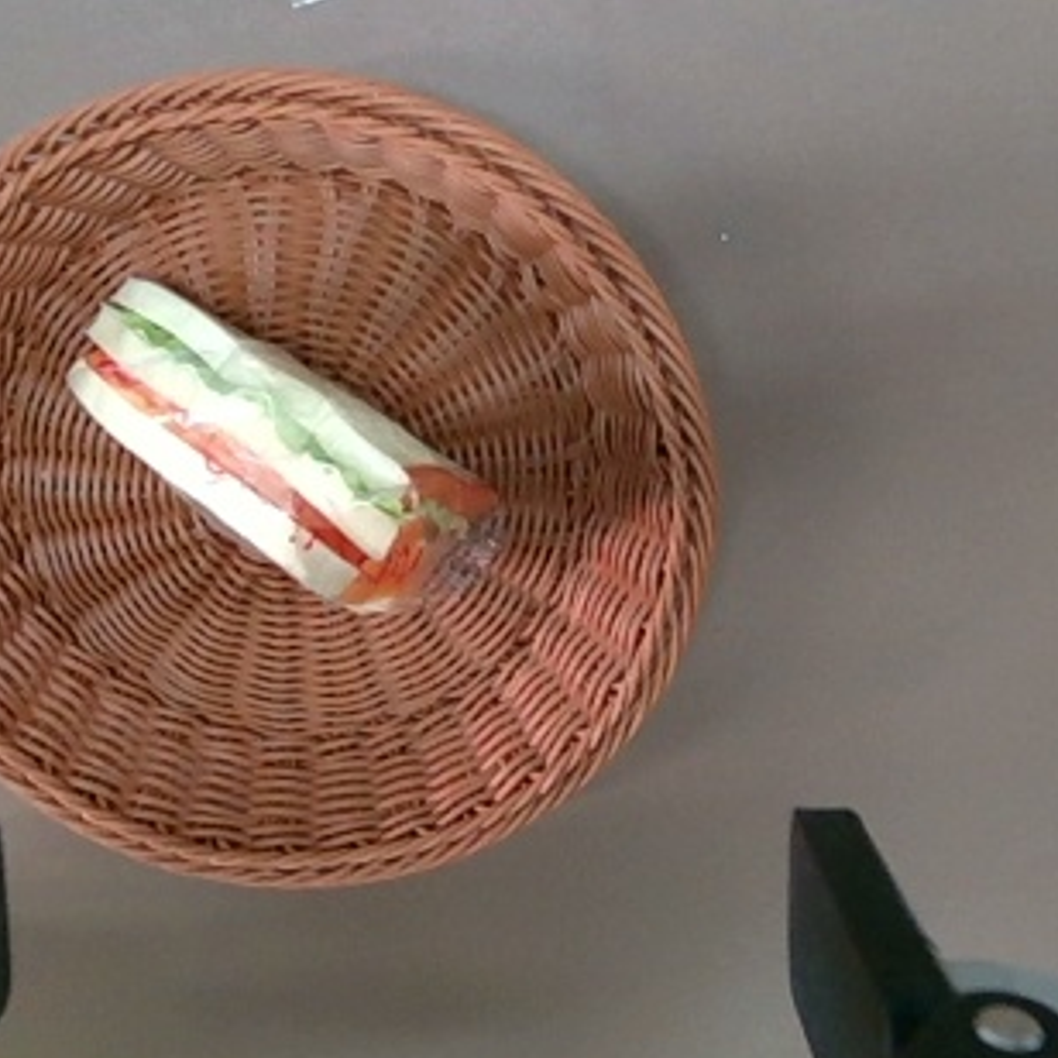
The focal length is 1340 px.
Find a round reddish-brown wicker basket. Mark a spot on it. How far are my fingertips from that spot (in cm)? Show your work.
Where the fingertips would meet: at (389, 773), depth ≈ 16.3 cm
Round reddish-brown wicker basket: at (66, 671), depth ≈ 50.3 cm
Ahead = object depth − fingertip depth = 50.3 − 16.3 = 34.0 cm
Right of the fingertips ≈ -14.7 cm
Down from the fingertips ≈ 7.1 cm
Distance = √(ahead² + right² + down²) = √(34.0² + (-14.7)² + 7.1²) = 37.7 cm
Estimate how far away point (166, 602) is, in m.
0.503
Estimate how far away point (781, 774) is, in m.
0.536
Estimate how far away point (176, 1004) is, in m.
0.563
